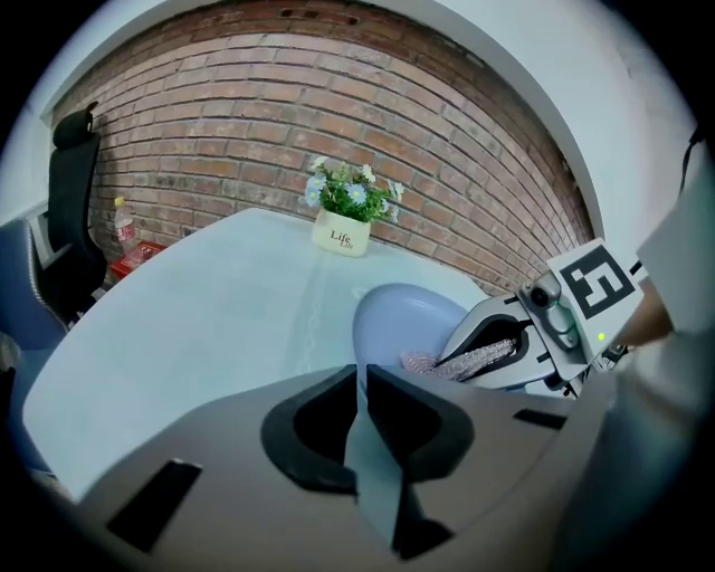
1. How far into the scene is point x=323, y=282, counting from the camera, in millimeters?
Approx. 245 mm
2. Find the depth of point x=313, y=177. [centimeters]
Approx. 26.5 cm
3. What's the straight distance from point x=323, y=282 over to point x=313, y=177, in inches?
Approx. 7.6 in
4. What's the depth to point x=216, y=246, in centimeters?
Approx. 22.0 cm
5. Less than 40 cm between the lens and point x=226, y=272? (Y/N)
Y
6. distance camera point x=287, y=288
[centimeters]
Approx. 20.7 cm
